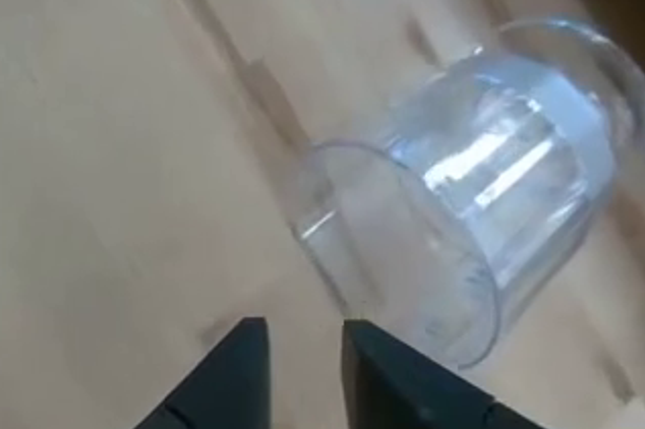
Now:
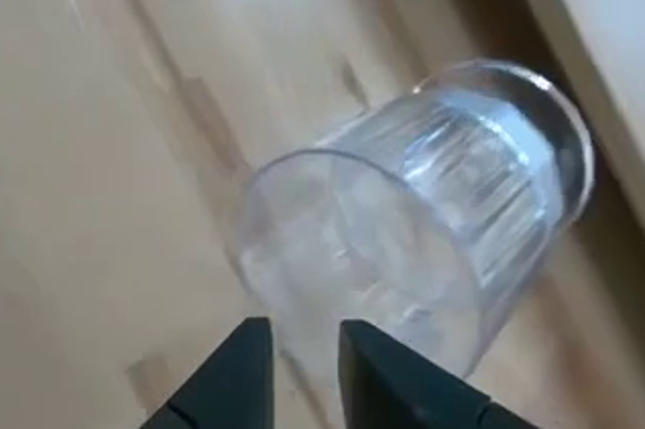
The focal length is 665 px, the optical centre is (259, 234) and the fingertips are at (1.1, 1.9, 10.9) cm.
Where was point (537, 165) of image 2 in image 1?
[578, 135]
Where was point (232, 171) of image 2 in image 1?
[290, 144]
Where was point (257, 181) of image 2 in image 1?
[309, 159]
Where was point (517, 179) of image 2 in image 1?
[553, 153]
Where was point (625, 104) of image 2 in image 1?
out of view
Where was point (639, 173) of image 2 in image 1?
out of view
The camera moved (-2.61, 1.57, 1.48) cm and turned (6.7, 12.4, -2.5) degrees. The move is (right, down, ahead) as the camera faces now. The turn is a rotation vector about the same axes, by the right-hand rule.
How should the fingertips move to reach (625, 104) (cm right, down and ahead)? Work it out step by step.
Same point in image 1: out of view, so can't triangulate
Depth by eye ≈ 25.9 cm
Right of the camera = (x − centre x) × depth ÷ focal length = (625 − 259) × 25.9 ÷ 665 = 14.3 cm
Down from the camera = (y − centre y) × depth ÷ focal length = (104 − 234) × 25.9 ÷ 665 = -5.1 cm
From the fingertips = (right, down, depth) − fingertips = (14.3, -5.1, 25.9) − (1.1, 1.9, 10.9) = (13.2, -7.0, 15.0) cm
Is that point where the fingertips would close? no
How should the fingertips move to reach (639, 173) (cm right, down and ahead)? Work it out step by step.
Same point in image 1: out of view, so can't triangulate
Depth by eye ≈ 25.9 cm
Right of the camera ≈ 15.0 cm
Down from the camera ≈ -2.4 cm
From the fingertips = (right, down, depth) − fingertips = (15.0, -2.4, 25.9) − (1.1, 1.9, 10.9) = (13.9, -4.3, 15.0) cm
Is that point where the fingertips would close? no
